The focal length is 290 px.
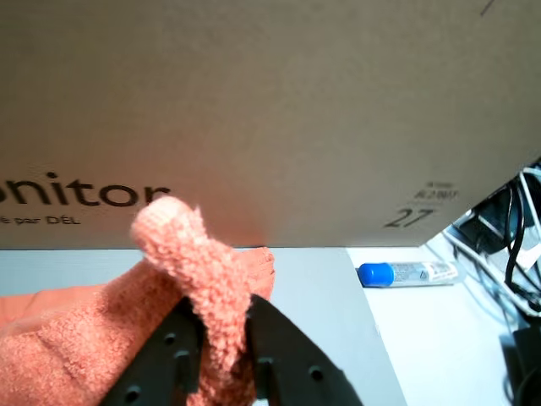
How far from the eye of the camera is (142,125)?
0.369ft

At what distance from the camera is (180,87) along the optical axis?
0.102 m

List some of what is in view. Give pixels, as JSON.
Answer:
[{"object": "blanket", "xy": [182, 254]}, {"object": "blue-capped tube", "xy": [406, 273]}]

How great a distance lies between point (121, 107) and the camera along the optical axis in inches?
4.16

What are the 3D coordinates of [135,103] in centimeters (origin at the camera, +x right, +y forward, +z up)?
(-4.0, 10.5, 4.2)

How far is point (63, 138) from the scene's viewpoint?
113mm

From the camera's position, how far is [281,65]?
0.101 metres

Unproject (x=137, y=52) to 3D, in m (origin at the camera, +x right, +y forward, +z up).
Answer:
(-0.034, 0.091, 0.052)

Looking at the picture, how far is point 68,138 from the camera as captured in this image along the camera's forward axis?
113mm

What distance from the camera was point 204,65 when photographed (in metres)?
0.097

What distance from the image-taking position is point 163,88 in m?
0.102

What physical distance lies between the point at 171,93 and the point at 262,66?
3.3cm
